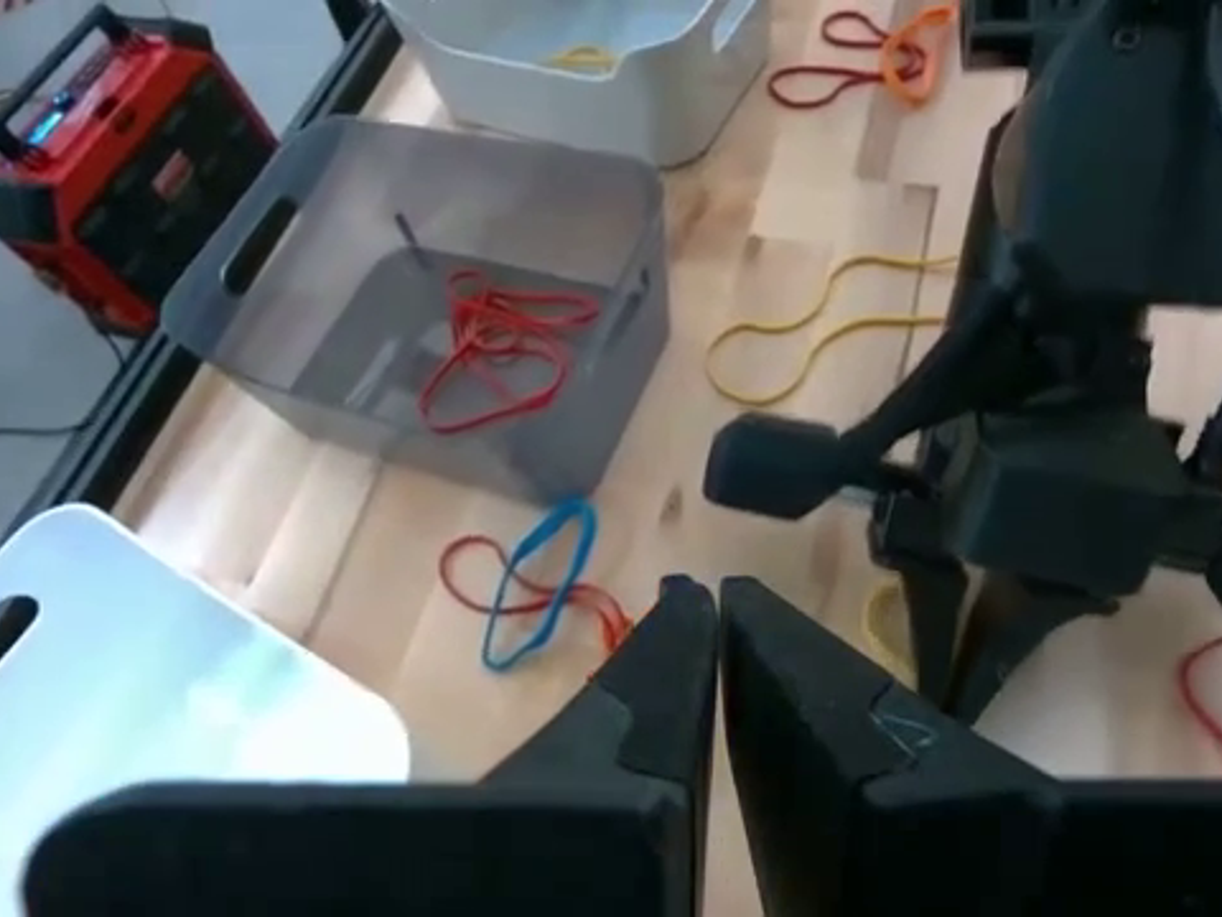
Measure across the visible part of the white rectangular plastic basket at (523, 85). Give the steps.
Actual size ≈ 18.2 cm
Opposite edges: (434, 82), (752, 82)
Size in the image = 752 - 434 = 318 px
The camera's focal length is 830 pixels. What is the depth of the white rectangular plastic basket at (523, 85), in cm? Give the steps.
Depth = focal length · actual size / size in the image = 830 · 18.2 / 318 = 47.5 cm
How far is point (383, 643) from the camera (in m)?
0.348
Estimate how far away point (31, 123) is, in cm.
140.5
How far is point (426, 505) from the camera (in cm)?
37.6
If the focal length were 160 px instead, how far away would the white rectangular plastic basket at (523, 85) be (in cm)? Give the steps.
Depth = focal length · actual size / size in the image = 160 · 18.2 / 318 = 9.2 cm
